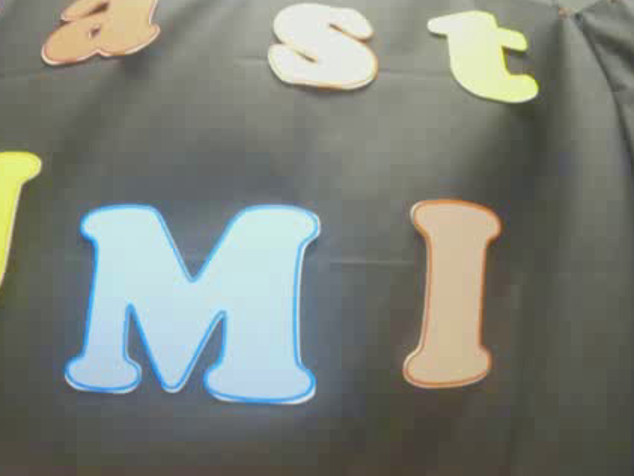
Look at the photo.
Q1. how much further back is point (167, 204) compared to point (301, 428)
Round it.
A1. 10 cm.

